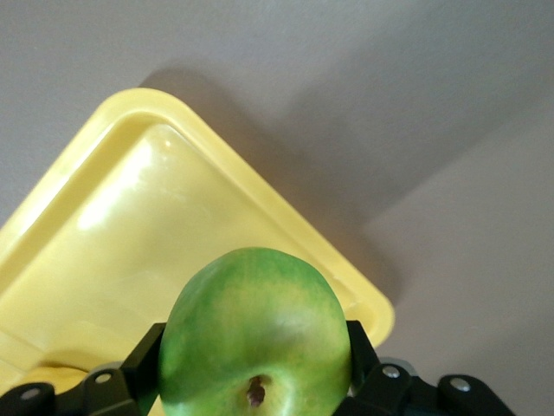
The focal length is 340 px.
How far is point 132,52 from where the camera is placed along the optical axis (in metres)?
0.201

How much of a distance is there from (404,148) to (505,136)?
0.070 meters

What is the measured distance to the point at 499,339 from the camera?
0.312 m

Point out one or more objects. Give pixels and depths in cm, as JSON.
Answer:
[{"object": "apple", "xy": [255, 338], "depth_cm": 11.3}, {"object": "tray", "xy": [174, 225], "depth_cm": 25.0}]

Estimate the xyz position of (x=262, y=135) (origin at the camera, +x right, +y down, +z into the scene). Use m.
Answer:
(-0.011, -0.049, 0.224)

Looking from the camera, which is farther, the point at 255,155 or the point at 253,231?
the point at 253,231

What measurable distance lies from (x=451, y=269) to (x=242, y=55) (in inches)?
9.07

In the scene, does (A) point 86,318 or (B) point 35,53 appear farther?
(A) point 86,318

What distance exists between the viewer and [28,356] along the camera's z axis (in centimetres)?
30.6

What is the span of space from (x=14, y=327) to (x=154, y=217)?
175 mm

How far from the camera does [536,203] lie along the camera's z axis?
0.252 meters

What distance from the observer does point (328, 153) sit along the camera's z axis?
0.231 metres

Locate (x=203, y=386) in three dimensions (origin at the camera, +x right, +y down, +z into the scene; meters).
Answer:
(-0.025, 0.060, 0.113)

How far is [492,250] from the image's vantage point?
269 mm

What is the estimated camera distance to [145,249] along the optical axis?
10.20 inches

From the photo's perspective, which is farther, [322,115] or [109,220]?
[109,220]

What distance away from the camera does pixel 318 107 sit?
218 mm

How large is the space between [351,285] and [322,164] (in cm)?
8.9
